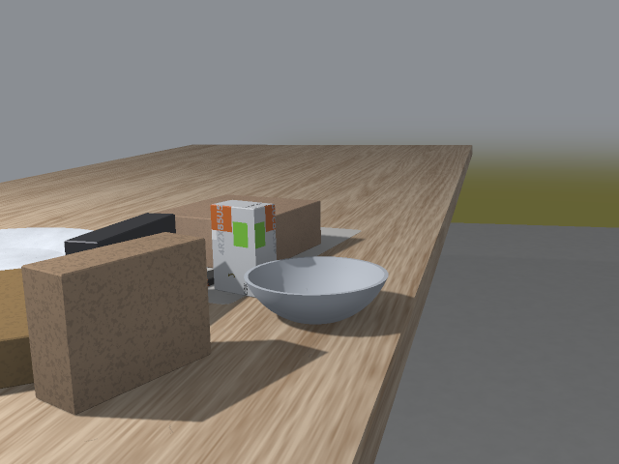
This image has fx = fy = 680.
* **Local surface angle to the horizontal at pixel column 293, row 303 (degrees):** 61
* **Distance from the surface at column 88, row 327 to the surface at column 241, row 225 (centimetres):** 20.8
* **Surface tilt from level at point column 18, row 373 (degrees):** 90
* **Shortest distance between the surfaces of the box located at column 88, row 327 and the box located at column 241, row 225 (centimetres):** 10.9
